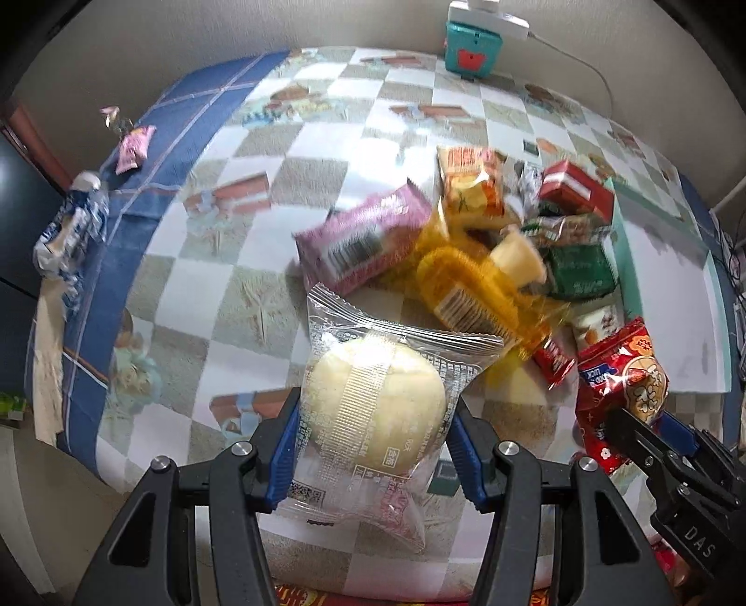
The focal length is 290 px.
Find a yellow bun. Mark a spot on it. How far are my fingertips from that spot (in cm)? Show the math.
Where the fingertips would meet: pixel (371, 395), depth ≈ 13.1 cm
Yellow bun: pixel (408, 415), depth ≈ 8.8 cm
Forward = object depth − fingertip depth = 8.8 − 13.1 = -4.3 cm
Right of the fingertips ≈ 1.2 cm
Down from the fingertips ≈ -0.4 cm
Distance = √(forward² + right² + down²) = √((-4.3)² + 1.2² + (-0.4)²) = 4.5 cm
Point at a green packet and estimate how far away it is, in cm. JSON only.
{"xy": [581, 272], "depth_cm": 17.7}
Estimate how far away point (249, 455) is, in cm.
7.0
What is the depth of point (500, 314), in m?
0.151
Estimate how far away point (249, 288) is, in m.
0.200
